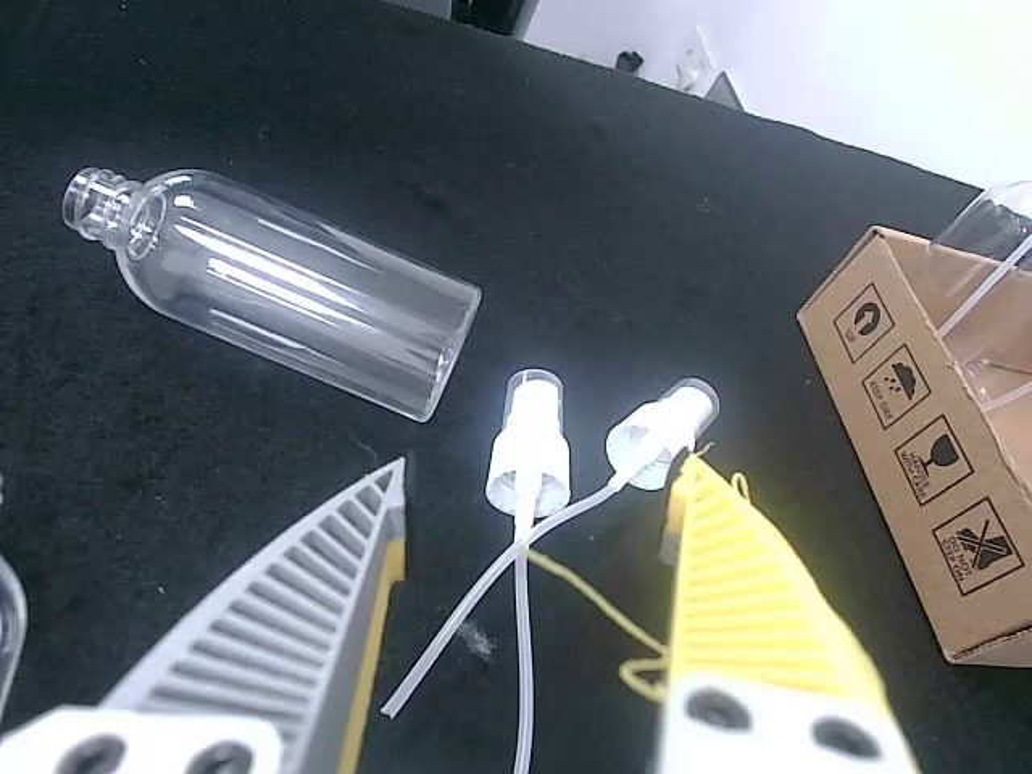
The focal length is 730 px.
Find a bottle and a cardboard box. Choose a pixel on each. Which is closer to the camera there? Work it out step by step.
Bottle: at (223, 258), depth: about 20.5 cm
Cardboard box: at (947, 468), depth: about 24.1 cm
Comparison: 20.5 < 24.1
Closer: bottle
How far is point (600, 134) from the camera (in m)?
0.377
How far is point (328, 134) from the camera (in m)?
0.306
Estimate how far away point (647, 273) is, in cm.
31.6
